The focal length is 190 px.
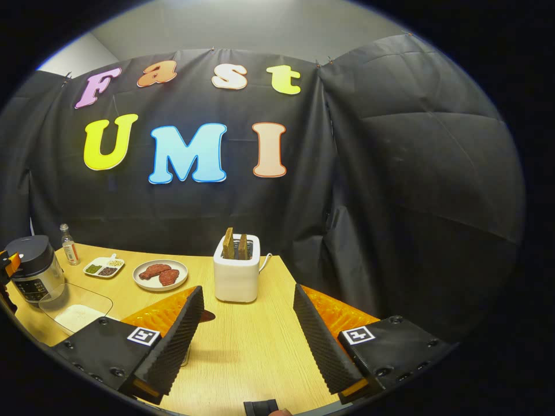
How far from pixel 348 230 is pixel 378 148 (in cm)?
45.4

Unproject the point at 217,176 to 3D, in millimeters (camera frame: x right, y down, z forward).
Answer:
(-275, -167, 814)

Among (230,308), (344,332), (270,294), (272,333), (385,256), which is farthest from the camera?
(385,256)

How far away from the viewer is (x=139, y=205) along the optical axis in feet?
2.28

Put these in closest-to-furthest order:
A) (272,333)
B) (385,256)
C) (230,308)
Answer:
(272,333) → (230,308) → (385,256)

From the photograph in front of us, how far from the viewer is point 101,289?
335mm

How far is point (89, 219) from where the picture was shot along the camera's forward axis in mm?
576

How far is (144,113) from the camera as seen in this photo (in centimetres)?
62.5

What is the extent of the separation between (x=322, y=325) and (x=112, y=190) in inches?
38.91

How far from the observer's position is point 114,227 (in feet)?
2.13

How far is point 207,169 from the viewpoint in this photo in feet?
2.59

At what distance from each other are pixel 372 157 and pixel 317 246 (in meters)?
0.58

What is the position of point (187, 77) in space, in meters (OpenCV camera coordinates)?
(-0.436, -0.815, 0.667)

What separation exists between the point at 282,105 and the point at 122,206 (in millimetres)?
1030

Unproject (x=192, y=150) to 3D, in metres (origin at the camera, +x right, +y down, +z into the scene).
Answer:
(-0.379, -0.305, 0.751)

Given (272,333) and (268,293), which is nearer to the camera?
(272,333)

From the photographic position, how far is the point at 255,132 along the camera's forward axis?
0.85m

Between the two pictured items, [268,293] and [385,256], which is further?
[385,256]

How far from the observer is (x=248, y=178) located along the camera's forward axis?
2.864 feet

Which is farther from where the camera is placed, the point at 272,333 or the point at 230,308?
the point at 230,308

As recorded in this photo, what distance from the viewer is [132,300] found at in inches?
13.93

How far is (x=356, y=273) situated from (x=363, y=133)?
2.336 ft

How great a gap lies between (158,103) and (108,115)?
1.002 ft
